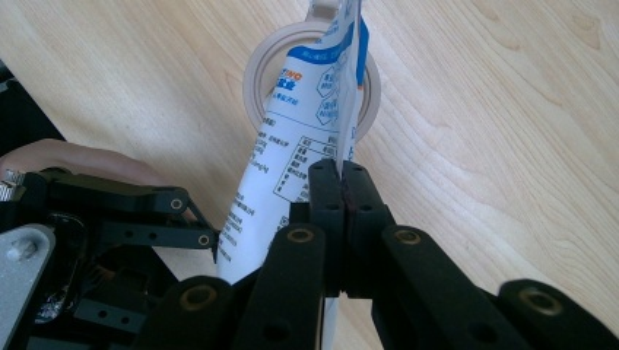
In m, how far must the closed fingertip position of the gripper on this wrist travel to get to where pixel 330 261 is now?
0.03

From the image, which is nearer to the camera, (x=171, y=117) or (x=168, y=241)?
(x=168, y=241)

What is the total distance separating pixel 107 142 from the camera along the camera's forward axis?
0.26 metres

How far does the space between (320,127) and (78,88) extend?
23.9cm

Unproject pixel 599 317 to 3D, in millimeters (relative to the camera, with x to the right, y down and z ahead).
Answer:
(267, 131, 290)

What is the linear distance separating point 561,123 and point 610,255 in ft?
0.43

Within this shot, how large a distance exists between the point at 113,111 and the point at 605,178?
44.1 centimetres

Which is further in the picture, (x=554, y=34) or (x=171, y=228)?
(x=554, y=34)

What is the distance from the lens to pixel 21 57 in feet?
0.85

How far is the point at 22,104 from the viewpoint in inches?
10.98

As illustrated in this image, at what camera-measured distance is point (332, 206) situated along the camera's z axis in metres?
0.08

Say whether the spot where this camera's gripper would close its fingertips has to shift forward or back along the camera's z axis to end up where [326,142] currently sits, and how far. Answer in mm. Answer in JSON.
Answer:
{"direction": "forward", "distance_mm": 28}

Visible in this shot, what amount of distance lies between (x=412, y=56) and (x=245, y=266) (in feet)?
0.75

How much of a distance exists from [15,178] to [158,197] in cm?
5.3

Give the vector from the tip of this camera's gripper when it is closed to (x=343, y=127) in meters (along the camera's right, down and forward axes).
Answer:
(0.004, -0.024, 0.008)

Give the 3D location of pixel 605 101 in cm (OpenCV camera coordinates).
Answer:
(27.2, -6.8, 28.9)

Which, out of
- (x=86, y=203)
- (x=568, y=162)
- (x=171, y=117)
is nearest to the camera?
(x=86, y=203)

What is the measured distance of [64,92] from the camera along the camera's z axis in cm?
26.2

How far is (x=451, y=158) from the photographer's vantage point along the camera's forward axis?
11.07 inches

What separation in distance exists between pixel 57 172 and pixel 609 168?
16.43 inches

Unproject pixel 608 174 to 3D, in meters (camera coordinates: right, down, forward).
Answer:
(0.275, -0.001, 0.290)

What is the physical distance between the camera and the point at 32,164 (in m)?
0.15

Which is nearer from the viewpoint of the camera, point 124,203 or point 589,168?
point 124,203

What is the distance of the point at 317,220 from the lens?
8.1 centimetres

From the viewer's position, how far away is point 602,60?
289mm

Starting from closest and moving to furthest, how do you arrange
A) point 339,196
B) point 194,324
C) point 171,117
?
point 194,324 < point 339,196 < point 171,117

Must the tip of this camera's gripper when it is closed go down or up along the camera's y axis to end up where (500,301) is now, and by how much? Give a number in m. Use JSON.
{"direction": "down", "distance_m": 0.017}
